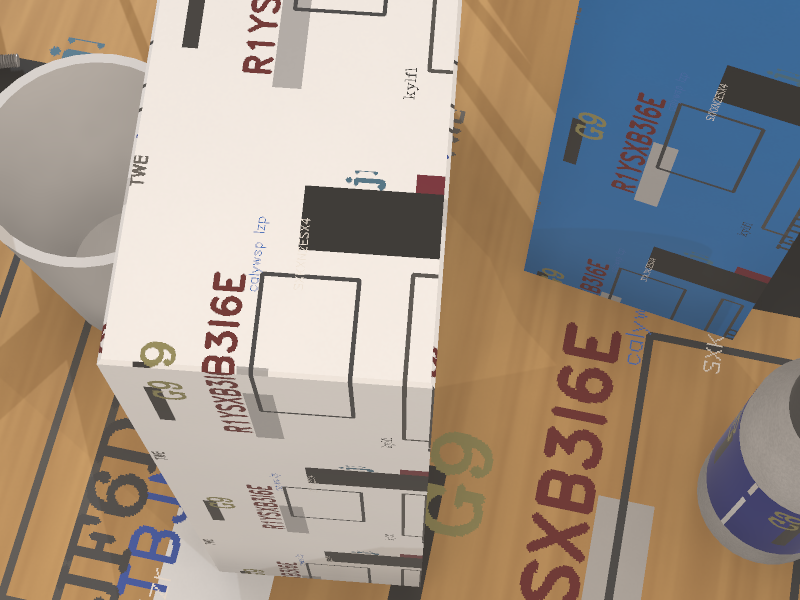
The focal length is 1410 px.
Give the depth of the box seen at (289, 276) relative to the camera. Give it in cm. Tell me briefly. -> Maybe 26.2 centimeters.
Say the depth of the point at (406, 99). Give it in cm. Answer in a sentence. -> That's 27.7 centimeters.
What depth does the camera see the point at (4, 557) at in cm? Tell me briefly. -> Maybe 43.4 centimeters.
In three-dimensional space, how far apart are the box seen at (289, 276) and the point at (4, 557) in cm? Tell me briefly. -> 21.6 centimeters
